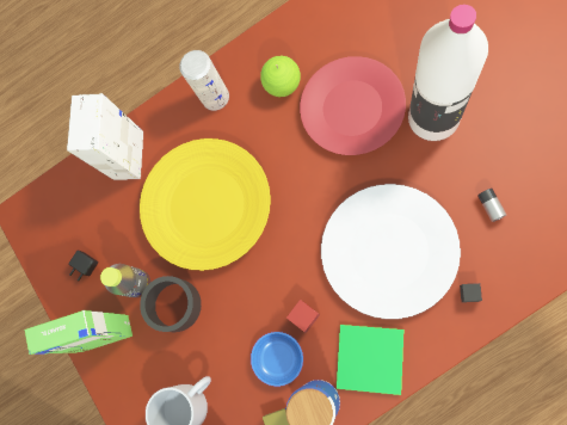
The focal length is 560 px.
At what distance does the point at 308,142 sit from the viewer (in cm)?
100.6

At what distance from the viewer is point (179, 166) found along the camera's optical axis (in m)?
1.020

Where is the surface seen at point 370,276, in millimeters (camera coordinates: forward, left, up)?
(932, -146, -107)

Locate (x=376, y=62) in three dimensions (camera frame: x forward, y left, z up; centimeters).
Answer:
(100.2, -16.5, 26.6)

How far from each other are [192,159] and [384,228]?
368 mm

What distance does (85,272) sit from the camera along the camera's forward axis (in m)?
0.990

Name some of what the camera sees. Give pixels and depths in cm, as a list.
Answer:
- bottle [125, 281]: 90.6 cm
- box [78, 332]: 82.4 cm
- block [302, 315]: 90.0 cm
- can [204, 79]: 93.0 cm

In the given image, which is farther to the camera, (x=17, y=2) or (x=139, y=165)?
(x=17, y=2)

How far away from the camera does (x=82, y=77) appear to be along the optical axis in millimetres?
2172

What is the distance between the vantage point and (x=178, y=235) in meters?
0.997

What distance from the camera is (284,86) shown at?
981 millimetres

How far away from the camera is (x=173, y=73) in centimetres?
211.5

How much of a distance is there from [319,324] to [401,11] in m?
0.586

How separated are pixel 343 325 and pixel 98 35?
176.7cm

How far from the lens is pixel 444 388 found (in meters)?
1.722

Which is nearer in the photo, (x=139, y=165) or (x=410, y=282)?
(x=410, y=282)

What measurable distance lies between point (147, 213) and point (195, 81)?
0.819 ft
